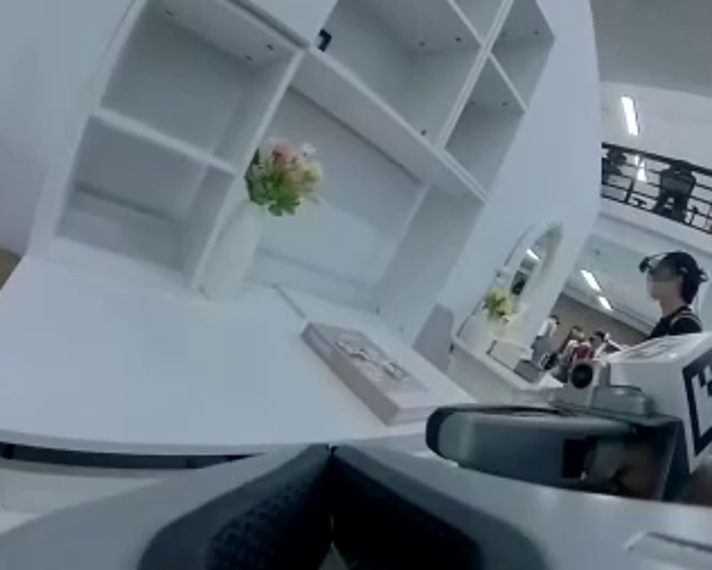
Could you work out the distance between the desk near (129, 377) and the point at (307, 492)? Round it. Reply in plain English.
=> The real-world distance between the desk near (129, 377) and the point at (307, 492) is approximately 34 centimetres.
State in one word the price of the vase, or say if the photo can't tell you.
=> Unknown
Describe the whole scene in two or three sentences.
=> The tilted view shows a white desk with empty built-in shelves, a white vase of pink and green flowers, and a flat, pale book-like object. Dark gripper fingers are at the bottom, with another device bearing a black-and-white marker to the right. In the background are an arched mirror, more flowers, a person wearing dark headgear, and a railing on an upper level.
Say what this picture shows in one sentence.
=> A gripper is held in front of a white desk with shelves, on which a vase of flowers and a book-like box sit.
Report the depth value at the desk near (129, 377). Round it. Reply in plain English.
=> The desk near (129, 377) lies at roughly 33 centimetres from the camera.
